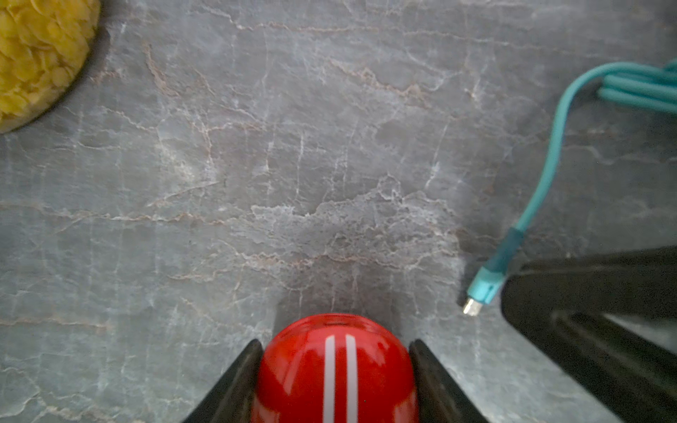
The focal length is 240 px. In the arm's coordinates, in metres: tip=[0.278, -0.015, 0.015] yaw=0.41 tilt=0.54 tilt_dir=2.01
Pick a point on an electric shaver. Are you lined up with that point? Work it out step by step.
Electric shaver: at (335, 369)
Where the gripper would land: (336, 347)
Offset right in the picture ~ 0.000 m
Offset up in the picture ~ 0.004 m
Picture right, in the arm's axes = (cos(yaw), sin(yaw)) = (cos(0.41), sin(0.41)) = (0.917, 0.399)
Picture up, in the arm's axes = (-sin(yaw), cos(yaw)) = (-0.399, 0.917)
Move = offset right * picture right + offset up * picture up = 0.000 * (0.917, 0.399) + 0.004 * (-0.399, 0.917) = (-0.002, 0.004) m
Target = tip + move = (0.278, -0.015) + (-0.002, 0.004) = (0.276, -0.011) m
Length of the move = sqrt((-0.002)**2 + 0.004**2) = 0.004 m
Lined up (within 0.02 m)? 0.004 < 0.02, so yes
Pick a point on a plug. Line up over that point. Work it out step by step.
Plug: at (487, 286)
Where the gripper would land: (336, 347)
Offset right in the picture ~ 0.063 m
Offset up in the picture ~ 0.022 m
Picture right, in the arm's axes = (cos(yaw), sin(yaw)) = (cos(0.41), sin(0.41)) = (0.917, 0.399)
Picture up, in the arm's axes = (-sin(yaw), cos(yaw)) = (-0.399, 0.917)
Move = offset right * picture right + offset up * picture up = 0.063 * (0.917, 0.399) + 0.022 * (-0.399, 0.917) = (0.049, 0.045) m
Target = tip + move = (0.278, -0.015) + (0.049, 0.045) = (0.327, 0.030) m
Length of the move = sqrt(0.049**2 + 0.045**2) = 0.067 m
Lined up before the move (within 0.02 m)? 0.067 >= 0.02, so no
